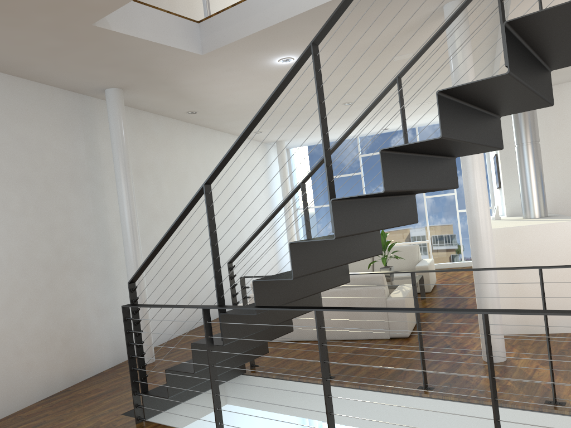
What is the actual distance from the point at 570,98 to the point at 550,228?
2.22 meters

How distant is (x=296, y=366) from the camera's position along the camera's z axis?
3.69 metres

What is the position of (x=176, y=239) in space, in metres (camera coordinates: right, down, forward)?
(-1.20, 0.14, 5.45)

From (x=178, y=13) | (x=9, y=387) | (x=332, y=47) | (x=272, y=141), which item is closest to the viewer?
(x=9, y=387)

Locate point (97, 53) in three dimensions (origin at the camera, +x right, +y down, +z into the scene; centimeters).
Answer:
(-130, -121, 343)

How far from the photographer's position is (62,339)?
3.85 m

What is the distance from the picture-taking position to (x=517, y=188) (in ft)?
18.3

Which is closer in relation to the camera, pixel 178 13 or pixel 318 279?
pixel 318 279

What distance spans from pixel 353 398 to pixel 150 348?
1980mm

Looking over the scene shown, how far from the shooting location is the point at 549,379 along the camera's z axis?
9.41 ft

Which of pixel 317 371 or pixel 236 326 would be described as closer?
pixel 236 326

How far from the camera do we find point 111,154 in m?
4.60

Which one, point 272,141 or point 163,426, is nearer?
point 163,426

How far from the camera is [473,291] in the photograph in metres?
5.90

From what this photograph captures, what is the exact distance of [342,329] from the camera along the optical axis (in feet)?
14.1

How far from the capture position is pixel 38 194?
3.78 meters

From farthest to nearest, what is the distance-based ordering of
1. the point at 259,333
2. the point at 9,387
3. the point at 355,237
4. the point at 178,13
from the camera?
the point at 178,13, the point at 9,387, the point at 259,333, the point at 355,237

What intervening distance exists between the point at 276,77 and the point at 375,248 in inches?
89.6

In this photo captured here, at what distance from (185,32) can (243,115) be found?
2304 mm

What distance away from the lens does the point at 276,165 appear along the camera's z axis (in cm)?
854

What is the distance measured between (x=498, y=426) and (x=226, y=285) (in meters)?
4.94

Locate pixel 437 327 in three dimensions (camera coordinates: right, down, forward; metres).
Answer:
(1.35, 0.89, 4.38)

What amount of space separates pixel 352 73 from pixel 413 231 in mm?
4370
